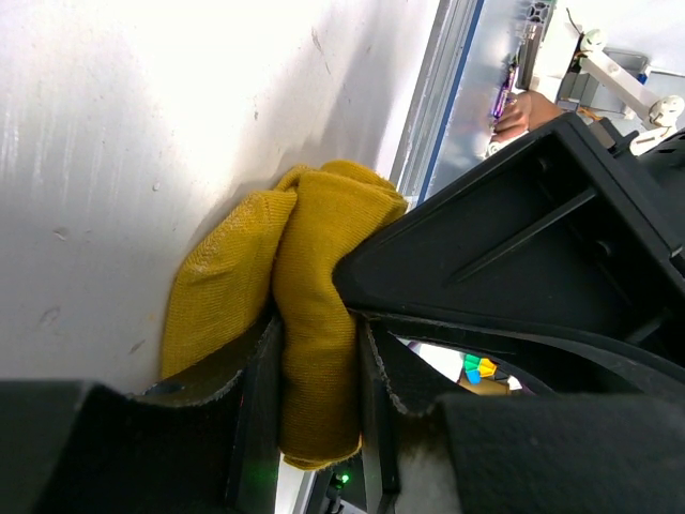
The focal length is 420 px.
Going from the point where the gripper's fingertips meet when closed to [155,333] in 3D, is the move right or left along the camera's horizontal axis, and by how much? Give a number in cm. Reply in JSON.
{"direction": "left", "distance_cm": 3.7}

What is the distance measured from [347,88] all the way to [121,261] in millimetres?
101

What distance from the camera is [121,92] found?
68mm

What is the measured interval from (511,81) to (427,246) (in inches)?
23.36

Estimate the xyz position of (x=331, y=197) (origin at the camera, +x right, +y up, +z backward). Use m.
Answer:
(-0.003, 0.018, -0.121)

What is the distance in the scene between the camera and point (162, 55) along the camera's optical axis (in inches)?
2.88

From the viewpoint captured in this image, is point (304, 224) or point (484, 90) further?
point (484, 90)

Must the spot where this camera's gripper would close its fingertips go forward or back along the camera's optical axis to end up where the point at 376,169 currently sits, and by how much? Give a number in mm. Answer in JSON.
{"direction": "forward", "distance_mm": 58}

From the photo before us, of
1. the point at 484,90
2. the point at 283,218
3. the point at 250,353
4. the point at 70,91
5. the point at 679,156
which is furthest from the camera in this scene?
the point at 484,90

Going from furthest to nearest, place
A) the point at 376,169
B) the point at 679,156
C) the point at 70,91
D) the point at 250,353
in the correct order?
the point at 376,169
the point at 679,156
the point at 250,353
the point at 70,91

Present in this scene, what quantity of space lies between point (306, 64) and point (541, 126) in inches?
2.70

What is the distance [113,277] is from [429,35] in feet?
0.664

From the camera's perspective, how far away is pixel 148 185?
3.15 inches

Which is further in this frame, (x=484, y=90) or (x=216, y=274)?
(x=484, y=90)

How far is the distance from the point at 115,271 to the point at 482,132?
58.5cm

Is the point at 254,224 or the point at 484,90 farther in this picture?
the point at 484,90

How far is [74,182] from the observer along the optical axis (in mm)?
66

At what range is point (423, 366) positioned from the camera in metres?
0.088

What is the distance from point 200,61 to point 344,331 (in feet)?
0.248

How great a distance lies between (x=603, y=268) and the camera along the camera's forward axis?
124mm

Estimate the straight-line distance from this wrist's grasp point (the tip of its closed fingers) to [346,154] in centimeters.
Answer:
6.2

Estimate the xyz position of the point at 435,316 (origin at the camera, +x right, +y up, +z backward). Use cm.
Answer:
(2.7, -1.6, -11.9)

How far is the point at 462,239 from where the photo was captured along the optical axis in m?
0.124

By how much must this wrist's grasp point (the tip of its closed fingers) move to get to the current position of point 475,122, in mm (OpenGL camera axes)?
(164, 178, -340)

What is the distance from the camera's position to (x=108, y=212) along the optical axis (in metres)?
0.074

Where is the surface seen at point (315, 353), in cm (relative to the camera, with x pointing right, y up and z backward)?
(-0.7, -2.6, -11.7)

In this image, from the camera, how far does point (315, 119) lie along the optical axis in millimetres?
133
